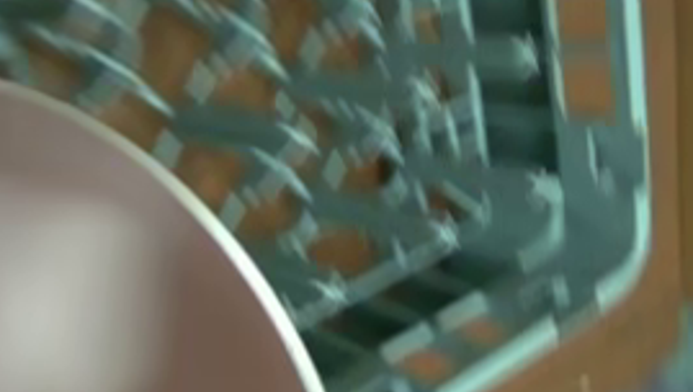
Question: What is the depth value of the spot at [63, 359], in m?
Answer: The camera is 0.124 m from the spot at [63, 359].

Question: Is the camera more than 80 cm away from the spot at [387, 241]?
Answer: Nope.

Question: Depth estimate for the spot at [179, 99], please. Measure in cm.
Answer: The depth is 30.9 cm.

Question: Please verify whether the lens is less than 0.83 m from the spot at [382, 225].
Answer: Yep.

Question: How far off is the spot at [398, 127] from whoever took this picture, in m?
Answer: It's 0.372 m away.

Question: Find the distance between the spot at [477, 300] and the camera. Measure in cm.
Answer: Roughly 35.8 cm.

